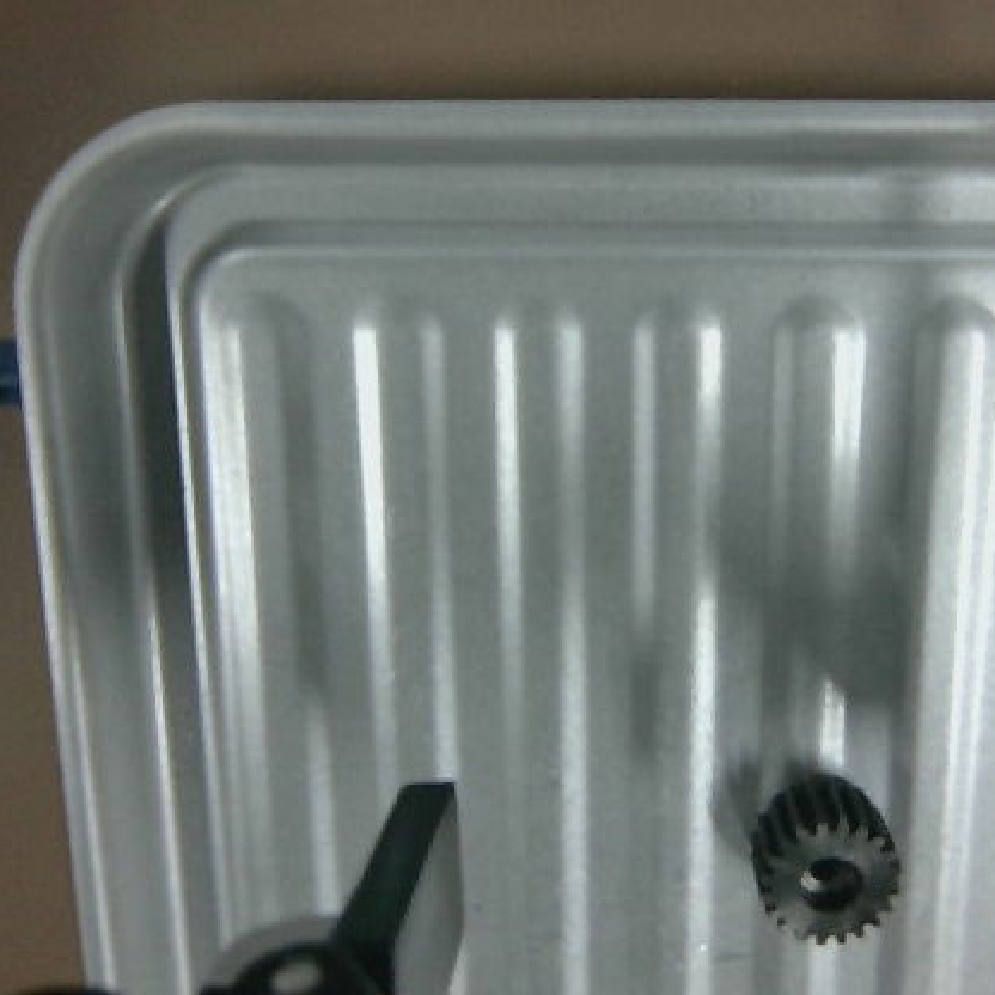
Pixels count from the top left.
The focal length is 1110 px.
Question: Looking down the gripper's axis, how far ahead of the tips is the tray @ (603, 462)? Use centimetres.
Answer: 1.0 cm.

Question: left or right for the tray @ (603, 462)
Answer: Left.

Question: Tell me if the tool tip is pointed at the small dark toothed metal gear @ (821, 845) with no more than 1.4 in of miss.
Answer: Yes.

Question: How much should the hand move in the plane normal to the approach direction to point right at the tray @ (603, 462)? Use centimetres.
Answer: Left 1.8 cm, up 5.1 cm.

